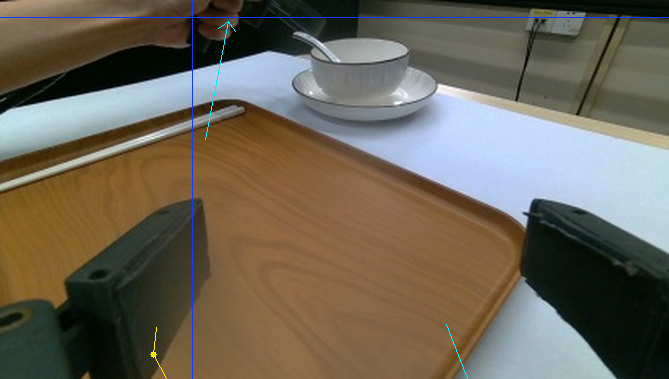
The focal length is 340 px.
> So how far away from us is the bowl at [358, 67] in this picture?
approx. 35.2 centimeters
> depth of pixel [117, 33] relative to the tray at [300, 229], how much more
approx. 8.7 centimeters
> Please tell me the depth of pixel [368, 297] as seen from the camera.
approx. 19.5 centimeters
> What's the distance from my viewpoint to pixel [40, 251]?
approx. 22.9 centimeters
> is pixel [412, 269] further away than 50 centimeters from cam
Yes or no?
no
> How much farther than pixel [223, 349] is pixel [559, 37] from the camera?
approx. 104.7 centimeters
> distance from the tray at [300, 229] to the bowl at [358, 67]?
approx. 19.6 centimeters
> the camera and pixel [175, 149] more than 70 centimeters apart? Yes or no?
no
